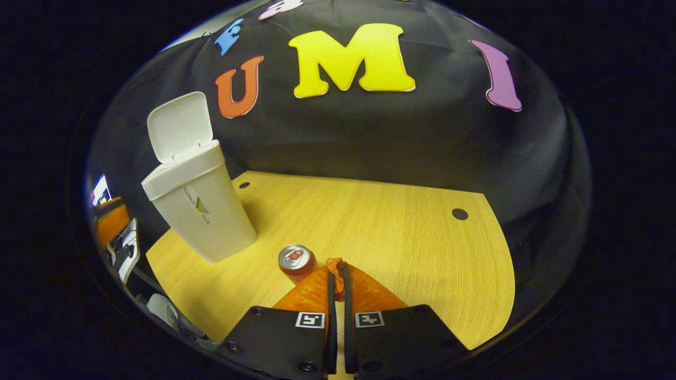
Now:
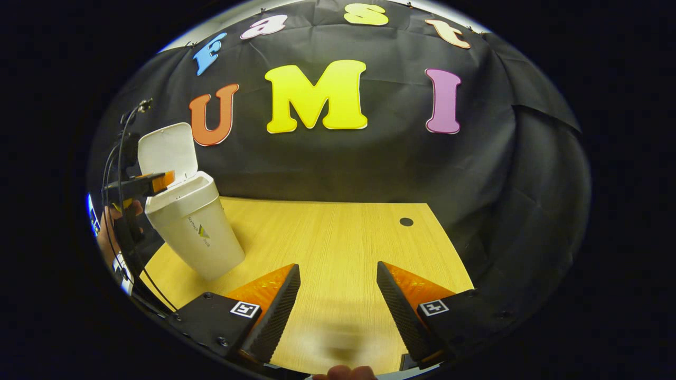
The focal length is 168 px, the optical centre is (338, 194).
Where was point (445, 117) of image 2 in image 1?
[505, 91]
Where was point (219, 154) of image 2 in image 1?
[246, 126]
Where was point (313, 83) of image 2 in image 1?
[344, 44]
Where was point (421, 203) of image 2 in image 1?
[478, 194]
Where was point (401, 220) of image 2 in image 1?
[454, 212]
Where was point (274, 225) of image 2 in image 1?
[299, 204]
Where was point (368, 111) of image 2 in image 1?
[414, 73]
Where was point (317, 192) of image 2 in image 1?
[355, 168]
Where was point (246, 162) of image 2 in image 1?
[273, 132]
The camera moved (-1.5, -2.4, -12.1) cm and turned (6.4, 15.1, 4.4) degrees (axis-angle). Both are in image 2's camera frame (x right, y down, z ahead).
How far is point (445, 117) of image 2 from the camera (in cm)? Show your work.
Match in image 1: (505, 91)
Lens distortion: too large to triangulate
Estimated depth ≈ 45.8 cm
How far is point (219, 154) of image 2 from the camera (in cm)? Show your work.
Match in image 1: (246, 126)
Lens distortion: too large to triangulate
Estimated depth ≈ 58.9 cm
